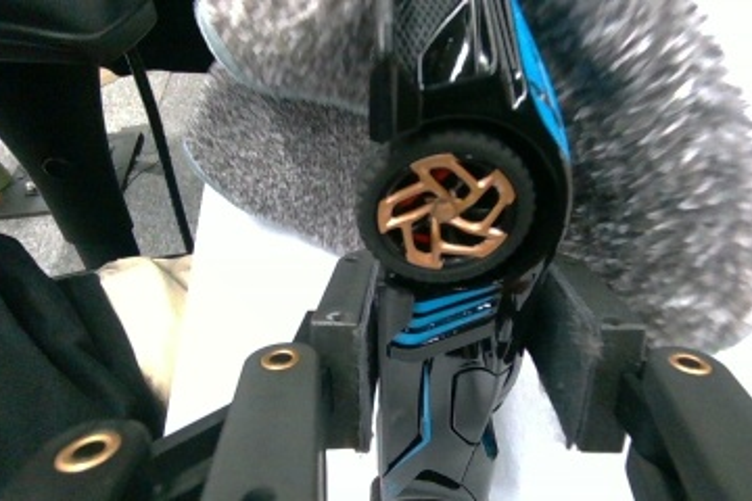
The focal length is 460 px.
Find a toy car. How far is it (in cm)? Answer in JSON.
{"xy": [464, 199], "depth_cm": 7.0}
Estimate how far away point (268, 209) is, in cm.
20.8
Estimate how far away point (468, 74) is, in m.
0.063
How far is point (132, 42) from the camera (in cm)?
31.1
